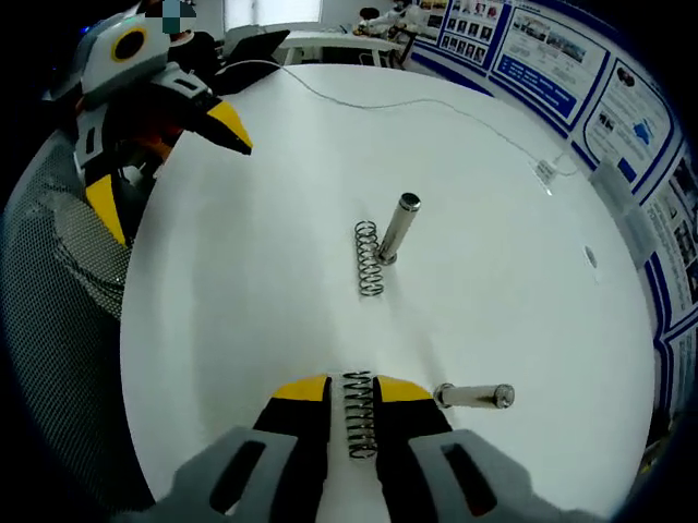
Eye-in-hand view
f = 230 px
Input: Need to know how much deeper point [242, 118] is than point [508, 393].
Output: Approximately 17.3 centimetres.
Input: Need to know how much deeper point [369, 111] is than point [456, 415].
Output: Approximately 16.5 centimetres.
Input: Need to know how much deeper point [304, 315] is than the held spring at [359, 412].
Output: Approximately 2.3 centimetres.
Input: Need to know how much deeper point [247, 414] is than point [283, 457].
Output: Approximately 5.8 centimetres.
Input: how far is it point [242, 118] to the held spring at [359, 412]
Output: Approximately 35.9 centimetres.
